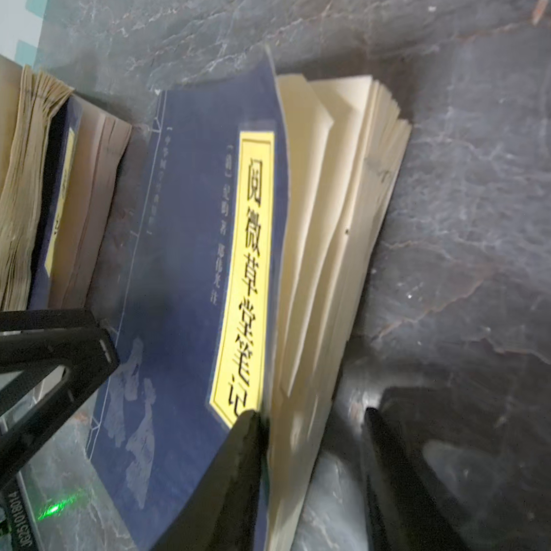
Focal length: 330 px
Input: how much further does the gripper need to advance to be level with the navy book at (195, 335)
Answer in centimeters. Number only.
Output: 3.6
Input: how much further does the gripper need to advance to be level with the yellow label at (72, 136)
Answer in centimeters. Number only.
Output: 14.5
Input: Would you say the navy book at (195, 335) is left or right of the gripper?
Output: left
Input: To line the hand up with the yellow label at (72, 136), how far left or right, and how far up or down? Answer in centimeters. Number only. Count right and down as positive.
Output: [-14.3, -5.5]
